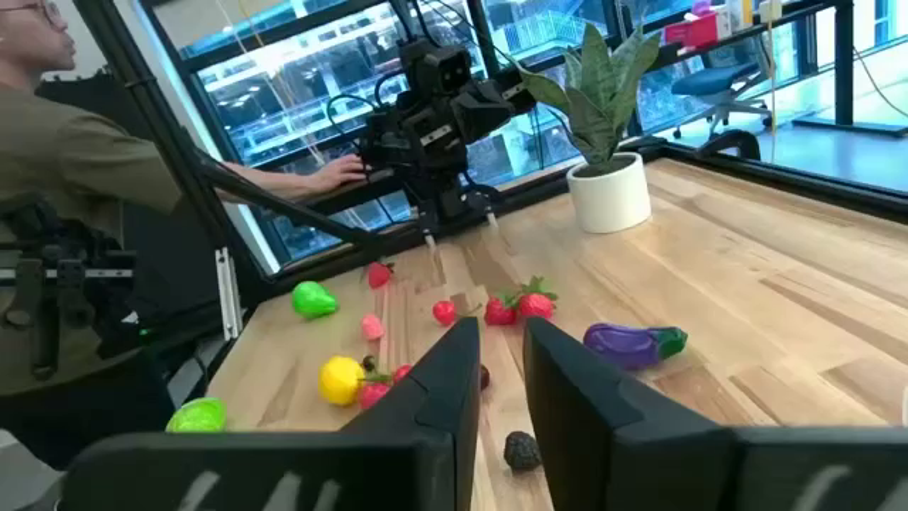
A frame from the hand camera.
From the fingertips, the distance to the small dark berry at (521, 449) comes to 22 cm.
Only counting the approach direction, the lemon at (342, 374) is forward of the fingertip plane by 26 cm.
Aligning the TCP with the lemon at (342, 374) requires a shift to the left.
